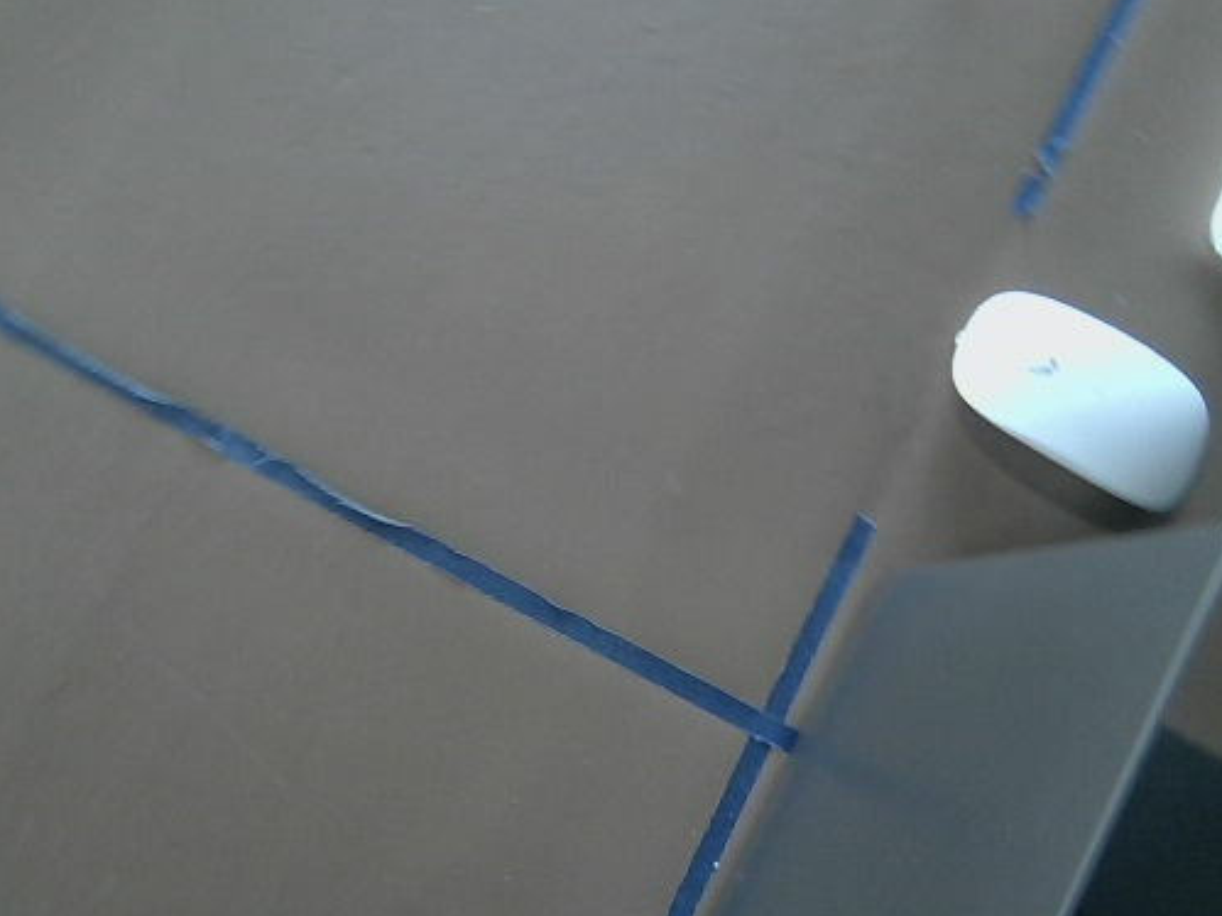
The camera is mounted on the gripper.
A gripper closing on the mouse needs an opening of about 2.4 in.
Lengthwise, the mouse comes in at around 4.4 in.
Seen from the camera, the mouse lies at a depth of 17.8 in.
